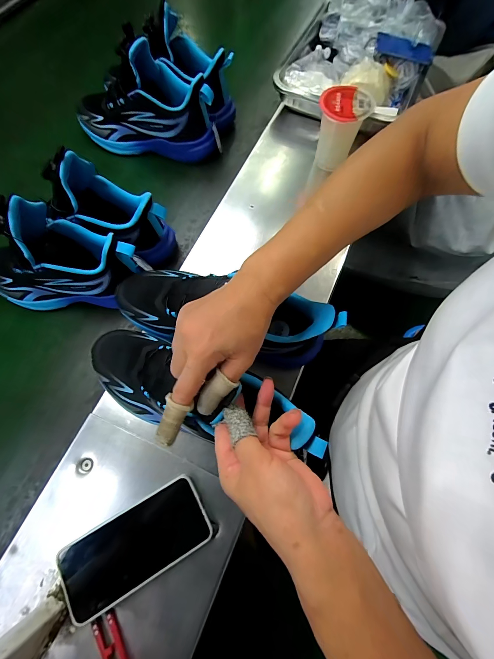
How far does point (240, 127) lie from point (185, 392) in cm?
62.0

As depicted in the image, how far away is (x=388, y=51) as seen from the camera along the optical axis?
541 millimetres

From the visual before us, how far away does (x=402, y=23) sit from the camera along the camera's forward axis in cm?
56.3

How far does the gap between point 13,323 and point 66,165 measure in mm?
269

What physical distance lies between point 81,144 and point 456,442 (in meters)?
0.770

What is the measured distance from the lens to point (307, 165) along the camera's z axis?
22.00 inches

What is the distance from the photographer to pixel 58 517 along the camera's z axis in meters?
0.324

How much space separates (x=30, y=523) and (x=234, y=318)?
0.353 m

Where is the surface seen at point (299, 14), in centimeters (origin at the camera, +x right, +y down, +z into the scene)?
(15.6, -93.1, 82.5)

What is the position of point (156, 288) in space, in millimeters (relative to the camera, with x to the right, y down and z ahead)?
(-120, -55, 370)

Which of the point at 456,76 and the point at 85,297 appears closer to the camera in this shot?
the point at 85,297

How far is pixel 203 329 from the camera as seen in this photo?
229 mm

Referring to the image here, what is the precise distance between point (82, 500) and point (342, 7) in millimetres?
977

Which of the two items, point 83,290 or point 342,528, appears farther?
point 83,290

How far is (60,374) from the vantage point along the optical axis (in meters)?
0.417

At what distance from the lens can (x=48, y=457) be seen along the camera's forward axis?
37.2 centimetres

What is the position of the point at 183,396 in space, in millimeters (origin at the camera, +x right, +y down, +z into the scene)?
(-53, 55, 230)

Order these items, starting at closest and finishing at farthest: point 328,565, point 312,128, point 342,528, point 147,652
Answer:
point 328,565 < point 342,528 < point 147,652 < point 312,128

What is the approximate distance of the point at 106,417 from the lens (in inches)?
14.58

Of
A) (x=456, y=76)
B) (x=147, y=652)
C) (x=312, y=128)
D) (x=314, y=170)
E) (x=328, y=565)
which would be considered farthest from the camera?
(x=456, y=76)

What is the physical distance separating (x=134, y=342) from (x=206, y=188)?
352 millimetres

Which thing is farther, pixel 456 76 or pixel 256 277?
pixel 456 76

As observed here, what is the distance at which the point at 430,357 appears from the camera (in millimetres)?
202
